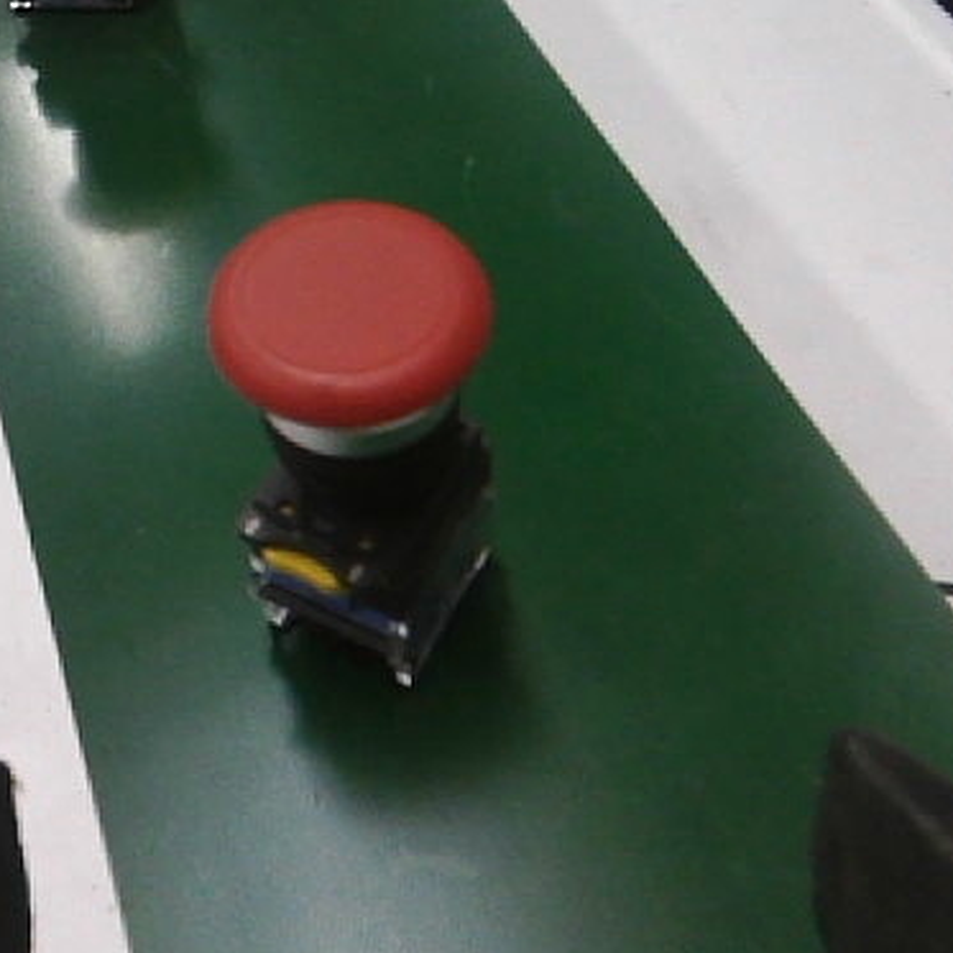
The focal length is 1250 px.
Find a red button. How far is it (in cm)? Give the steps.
Pixel: (353, 305)
Edge pixels: (213, 328), (490, 300)
Apparent size = √((490 - 213)² + (328 - 300)²) = 278 px
True size ≈ 3.7 cm
Depth = focal length · true size / apparent size = 1250 · 3.7 / 278 = 16.6 cm
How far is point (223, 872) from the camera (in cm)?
19.7
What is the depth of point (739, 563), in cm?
22.7
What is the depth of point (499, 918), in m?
0.191
